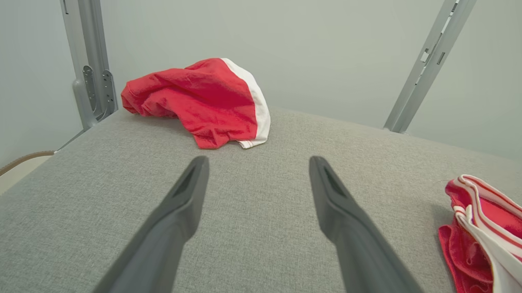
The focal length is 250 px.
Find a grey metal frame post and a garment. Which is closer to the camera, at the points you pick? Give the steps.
Grey metal frame post: pixel (405, 108), depth ≈ 79.2 cm
Garment: pixel (206, 94), depth ≈ 37.5 cm
Comparison: 37.5 < 79.2
Closer to the camera: garment
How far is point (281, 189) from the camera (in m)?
0.30
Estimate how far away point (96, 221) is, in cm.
24.3
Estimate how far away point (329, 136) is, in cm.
43.3
